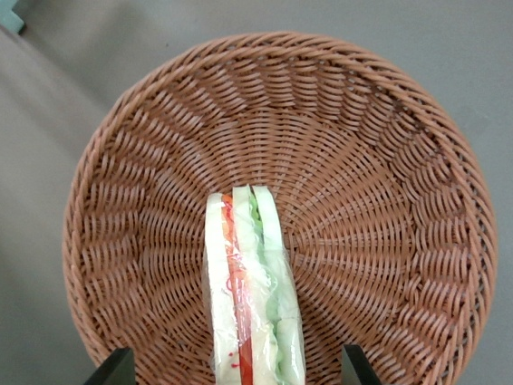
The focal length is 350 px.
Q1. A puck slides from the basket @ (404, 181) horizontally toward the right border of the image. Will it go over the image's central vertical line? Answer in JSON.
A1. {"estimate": "no"}

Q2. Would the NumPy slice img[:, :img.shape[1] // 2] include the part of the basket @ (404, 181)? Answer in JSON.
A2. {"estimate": "no"}

